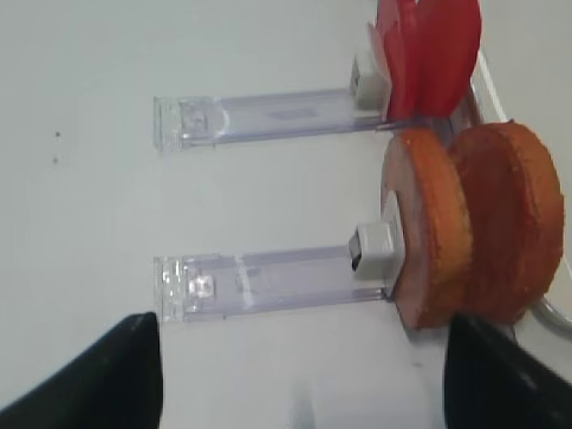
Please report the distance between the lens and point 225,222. about 34.0 centimetres
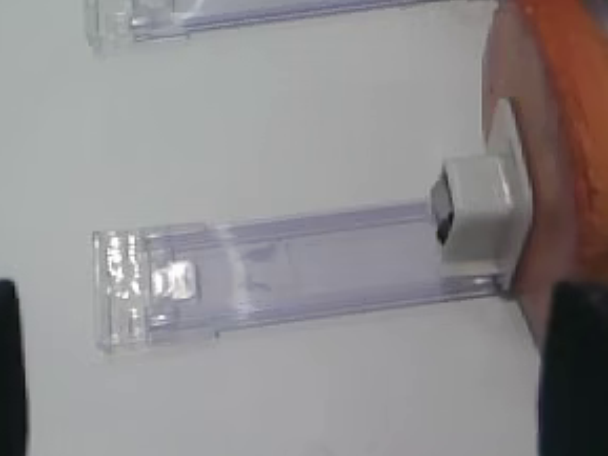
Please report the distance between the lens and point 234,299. about 32.9 centimetres
